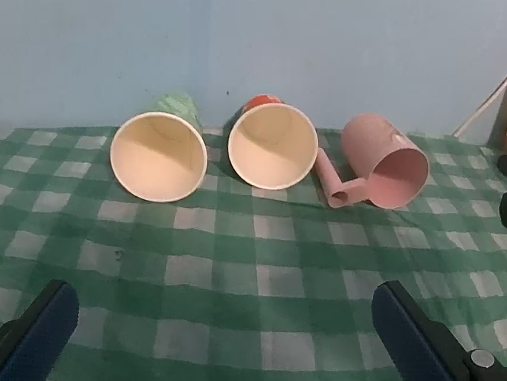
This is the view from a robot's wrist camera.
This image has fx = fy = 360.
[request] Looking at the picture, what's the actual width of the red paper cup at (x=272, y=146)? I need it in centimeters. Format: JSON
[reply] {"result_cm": 9.1}
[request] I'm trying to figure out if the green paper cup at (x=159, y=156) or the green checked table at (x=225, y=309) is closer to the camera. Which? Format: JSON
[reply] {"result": "green checked table"}
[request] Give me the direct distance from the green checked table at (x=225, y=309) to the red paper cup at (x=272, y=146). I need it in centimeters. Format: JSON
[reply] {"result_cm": 20.0}
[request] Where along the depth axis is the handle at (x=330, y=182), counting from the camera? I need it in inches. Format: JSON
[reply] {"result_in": 13.6}
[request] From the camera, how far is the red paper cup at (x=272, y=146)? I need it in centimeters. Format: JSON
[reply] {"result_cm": 38.1}
